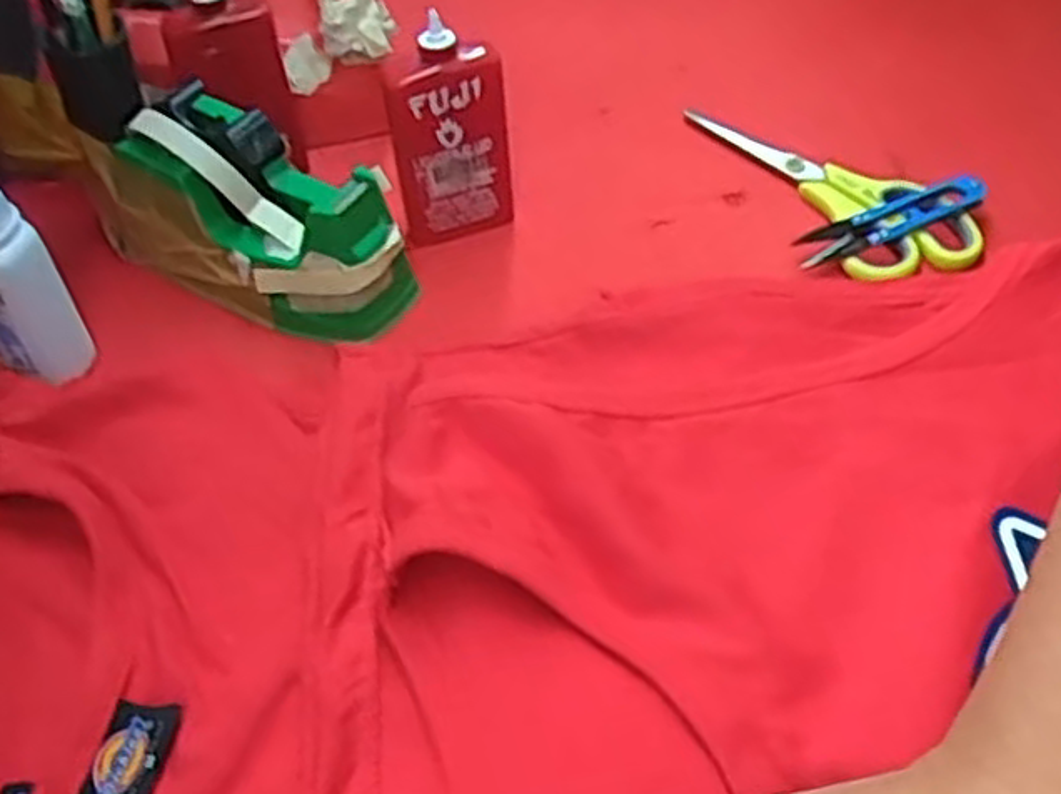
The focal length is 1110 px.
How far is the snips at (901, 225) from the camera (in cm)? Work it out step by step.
Edges: (800, 264), (986, 185)
Actual span ≈ 10.1 cm
Span in the image = √((986 - 800)² + (264 - 185)²) = 202 px
Distance = focal length · actual span / span in the image = 1110 · 10.1 / 202 = 55.5 cm
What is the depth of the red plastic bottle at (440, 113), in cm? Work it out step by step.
Edges: (431, 7), (468, 234)
Actual span ≈ 11.3 cm
Span in the image = √((468 - 431)² + (234 - 7)²) = 230 px
Distance = focal length · actual span / span in the image = 1110 · 11.3 / 230 = 54.5 cm
